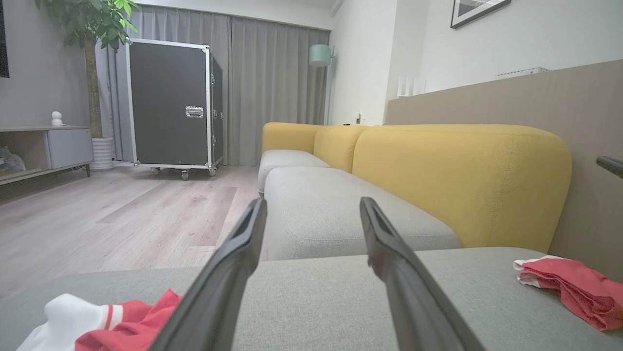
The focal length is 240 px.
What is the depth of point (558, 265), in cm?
36.7
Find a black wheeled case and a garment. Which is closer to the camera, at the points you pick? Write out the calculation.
Black wheeled case: pixel (170, 102), depth: about 221.1 cm
Garment: pixel (112, 321), depth: about 22.3 cm
Depths: 22.3 < 221.1
Answer: garment
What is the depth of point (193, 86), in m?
2.226
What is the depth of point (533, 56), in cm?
107.4
